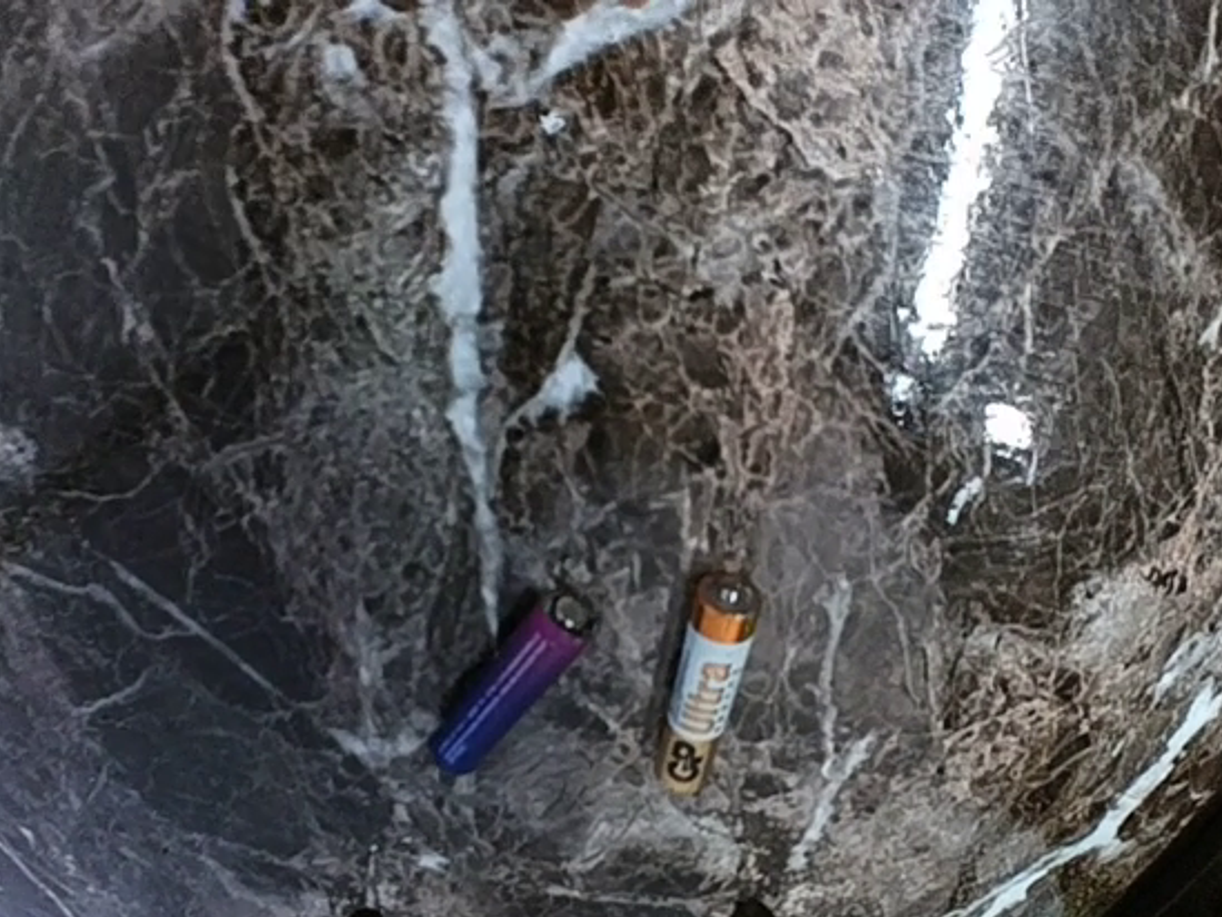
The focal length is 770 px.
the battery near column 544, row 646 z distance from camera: 119 millimetres
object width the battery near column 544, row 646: 10 millimetres
